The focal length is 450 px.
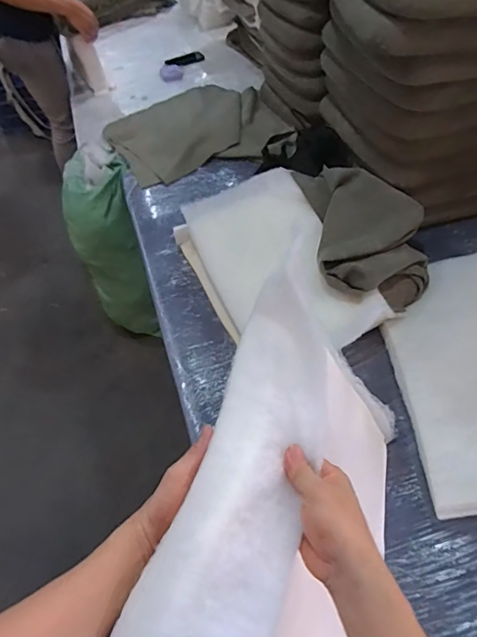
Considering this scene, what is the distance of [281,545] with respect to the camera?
1.417 feet

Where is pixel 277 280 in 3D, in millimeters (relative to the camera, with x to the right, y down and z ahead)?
(48, -47, 559)

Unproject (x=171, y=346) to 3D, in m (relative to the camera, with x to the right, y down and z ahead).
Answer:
(-0.152, 0.063, 1.028)

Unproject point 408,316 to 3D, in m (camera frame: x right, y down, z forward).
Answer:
(0.359, -0.005, 0.956)

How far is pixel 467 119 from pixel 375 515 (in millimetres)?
841

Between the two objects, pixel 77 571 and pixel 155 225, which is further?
pixel 155 225

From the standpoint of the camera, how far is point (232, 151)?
1416 millimetres

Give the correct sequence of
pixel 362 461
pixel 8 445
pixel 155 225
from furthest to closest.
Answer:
pixel 8 445, pixel 155 225, pixel 362 461

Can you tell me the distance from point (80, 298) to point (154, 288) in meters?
0.90

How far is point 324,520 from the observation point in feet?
1.37

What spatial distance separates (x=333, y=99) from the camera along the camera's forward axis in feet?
4.09

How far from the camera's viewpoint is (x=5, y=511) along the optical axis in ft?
5.10

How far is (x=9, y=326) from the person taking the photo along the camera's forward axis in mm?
1978

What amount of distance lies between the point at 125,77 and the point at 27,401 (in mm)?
1368

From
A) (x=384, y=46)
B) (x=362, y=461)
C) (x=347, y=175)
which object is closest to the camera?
(x=362, y=461)

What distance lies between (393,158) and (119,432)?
1311mm

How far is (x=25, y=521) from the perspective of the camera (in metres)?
1.56

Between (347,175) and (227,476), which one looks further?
(347,175)

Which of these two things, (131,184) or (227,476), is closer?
(227,476)

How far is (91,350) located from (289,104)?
1.16m

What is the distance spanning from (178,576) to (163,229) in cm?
100.2

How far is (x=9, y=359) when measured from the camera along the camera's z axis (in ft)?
6.16

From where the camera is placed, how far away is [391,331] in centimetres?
94.7
